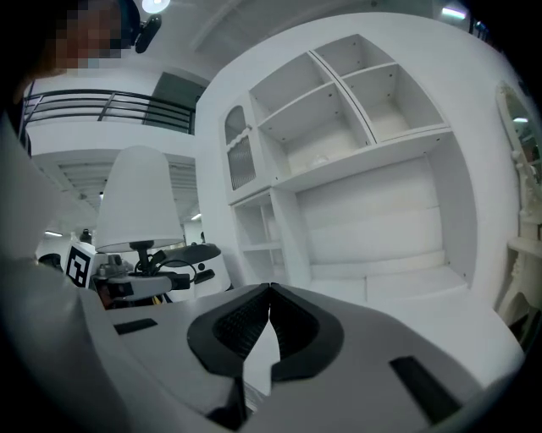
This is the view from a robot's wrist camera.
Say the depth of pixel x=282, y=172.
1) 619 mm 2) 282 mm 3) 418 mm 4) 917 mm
1
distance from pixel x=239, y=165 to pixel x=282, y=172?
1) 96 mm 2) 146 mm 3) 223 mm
3
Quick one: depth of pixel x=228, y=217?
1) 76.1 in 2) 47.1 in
2
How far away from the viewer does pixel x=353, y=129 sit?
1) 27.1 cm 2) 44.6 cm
2
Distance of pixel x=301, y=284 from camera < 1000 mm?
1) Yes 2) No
1
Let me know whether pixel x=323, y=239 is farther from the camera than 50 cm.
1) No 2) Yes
2
